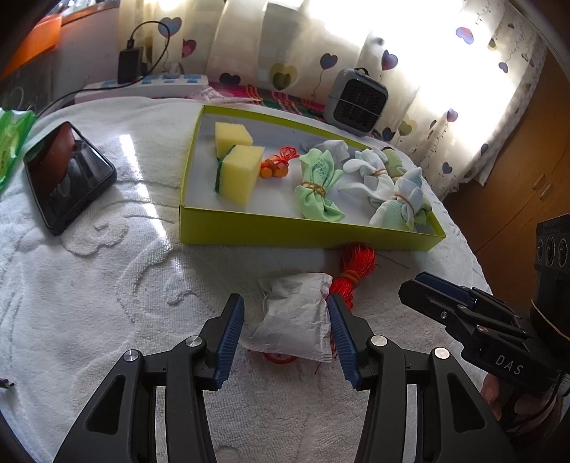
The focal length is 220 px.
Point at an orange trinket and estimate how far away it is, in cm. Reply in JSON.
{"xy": [274, 168], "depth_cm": 18.4}
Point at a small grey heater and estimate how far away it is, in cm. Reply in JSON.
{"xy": [359, 102], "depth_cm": 34.1}
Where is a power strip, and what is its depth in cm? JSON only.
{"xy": [160, 80], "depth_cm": 25.5}
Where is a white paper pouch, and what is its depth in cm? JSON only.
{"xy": [295, 321], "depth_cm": 10.4}
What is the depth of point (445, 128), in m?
0.614
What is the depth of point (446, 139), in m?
0.633
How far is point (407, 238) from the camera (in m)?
0.185
